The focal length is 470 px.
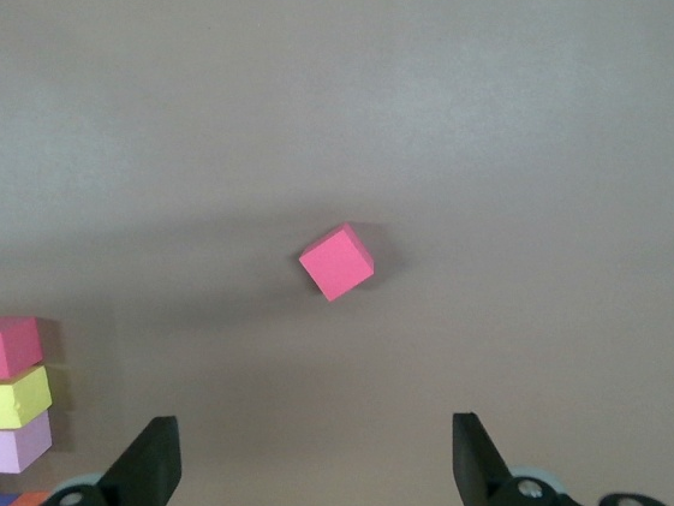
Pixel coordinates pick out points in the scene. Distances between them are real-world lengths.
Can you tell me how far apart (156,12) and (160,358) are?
1.396 feet

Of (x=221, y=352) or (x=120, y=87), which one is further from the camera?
(x=221, y=352)

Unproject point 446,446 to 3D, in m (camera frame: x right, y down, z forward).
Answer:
(0.145, 0.256, 0.609)

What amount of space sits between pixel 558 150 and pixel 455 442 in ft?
1.527

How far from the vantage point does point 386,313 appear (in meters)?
0.580

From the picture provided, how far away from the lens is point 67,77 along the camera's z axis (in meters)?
0.556

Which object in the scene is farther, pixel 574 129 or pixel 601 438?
pixel 601 438

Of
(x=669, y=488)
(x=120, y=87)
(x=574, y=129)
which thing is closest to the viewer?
(x=574, y=129)

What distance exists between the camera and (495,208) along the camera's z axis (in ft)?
1.778

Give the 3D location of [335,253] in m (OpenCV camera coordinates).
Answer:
(-0.001, 0.000, 0.509)

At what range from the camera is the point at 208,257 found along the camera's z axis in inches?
23.05

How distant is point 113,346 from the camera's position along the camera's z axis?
2.043 feet

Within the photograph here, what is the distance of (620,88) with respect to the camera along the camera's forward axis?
0.503 meters

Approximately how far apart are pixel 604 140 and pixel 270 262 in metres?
0.414

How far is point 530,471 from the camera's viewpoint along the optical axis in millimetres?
605

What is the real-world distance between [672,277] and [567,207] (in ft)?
0.503

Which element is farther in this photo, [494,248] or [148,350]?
[148,350]

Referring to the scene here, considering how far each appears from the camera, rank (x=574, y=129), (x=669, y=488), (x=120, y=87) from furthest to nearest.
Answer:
(x=669, y=488) > (x=120, y=87) > (x=574, y=129)

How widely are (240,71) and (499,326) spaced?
0.433 m

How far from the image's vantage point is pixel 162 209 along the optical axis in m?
0.578

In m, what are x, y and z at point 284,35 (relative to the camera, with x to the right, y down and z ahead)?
(-0.059, -0.245, 0.524)

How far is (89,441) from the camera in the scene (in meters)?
0.656

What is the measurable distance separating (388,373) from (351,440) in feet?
0.361
